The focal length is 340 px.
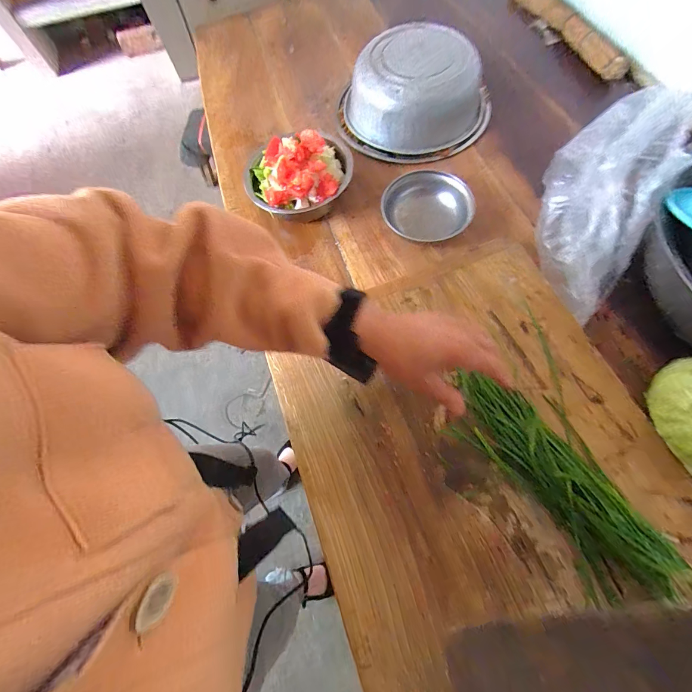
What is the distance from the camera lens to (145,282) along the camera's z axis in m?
0.247

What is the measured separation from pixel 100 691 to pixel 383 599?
30.0 centimetres

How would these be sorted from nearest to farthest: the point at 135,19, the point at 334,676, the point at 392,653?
the point at 392,653, the point at 334,676, the point at 135,19

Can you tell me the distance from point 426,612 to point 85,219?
1.522 feet

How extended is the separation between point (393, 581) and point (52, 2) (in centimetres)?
270.3

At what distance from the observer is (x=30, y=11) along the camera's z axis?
1679mm

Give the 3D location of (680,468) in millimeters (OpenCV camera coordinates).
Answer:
(368, 134, 378)

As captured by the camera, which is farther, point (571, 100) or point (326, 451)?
point (571, 100)

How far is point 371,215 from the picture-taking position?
58.2 cm

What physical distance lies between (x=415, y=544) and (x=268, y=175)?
58.5cm

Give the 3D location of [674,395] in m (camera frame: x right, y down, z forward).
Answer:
(0.357, 0.053, 0.369)

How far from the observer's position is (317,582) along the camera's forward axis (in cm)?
106.3

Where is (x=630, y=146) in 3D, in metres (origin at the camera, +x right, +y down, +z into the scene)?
(0.353, -0.249, 0.406)

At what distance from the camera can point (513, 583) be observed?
365mm

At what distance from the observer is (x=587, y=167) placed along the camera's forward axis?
43.3cm

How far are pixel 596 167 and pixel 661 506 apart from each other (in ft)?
1.338

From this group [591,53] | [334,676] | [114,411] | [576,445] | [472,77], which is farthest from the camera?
[334,676]

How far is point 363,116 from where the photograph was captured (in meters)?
0.606

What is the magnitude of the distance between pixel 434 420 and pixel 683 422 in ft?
0.828

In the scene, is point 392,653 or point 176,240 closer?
point 176,240

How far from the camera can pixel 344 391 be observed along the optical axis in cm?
45.4

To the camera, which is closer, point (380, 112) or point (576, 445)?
point (576, 445)

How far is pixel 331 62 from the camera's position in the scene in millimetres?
791
